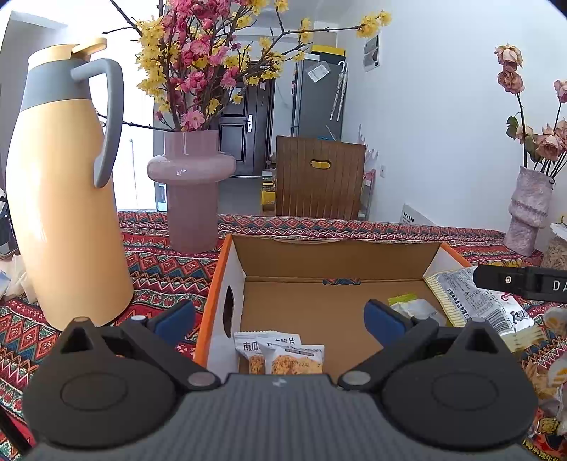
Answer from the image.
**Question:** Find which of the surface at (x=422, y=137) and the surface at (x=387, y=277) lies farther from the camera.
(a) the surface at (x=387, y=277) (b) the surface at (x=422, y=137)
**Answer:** (b) the surface at (x=422, y=137)

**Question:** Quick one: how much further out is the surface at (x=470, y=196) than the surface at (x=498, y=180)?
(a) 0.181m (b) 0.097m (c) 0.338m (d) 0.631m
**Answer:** (a) 0.181m

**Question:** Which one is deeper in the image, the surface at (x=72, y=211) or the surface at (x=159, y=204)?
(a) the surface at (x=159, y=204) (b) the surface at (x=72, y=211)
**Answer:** (a) the surface at (x=159, y=204)

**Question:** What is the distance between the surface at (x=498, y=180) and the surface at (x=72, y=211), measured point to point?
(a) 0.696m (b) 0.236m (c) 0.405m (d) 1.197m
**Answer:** (d) 1.197m

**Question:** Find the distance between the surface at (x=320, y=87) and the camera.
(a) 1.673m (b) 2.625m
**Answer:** (b) 2.625m

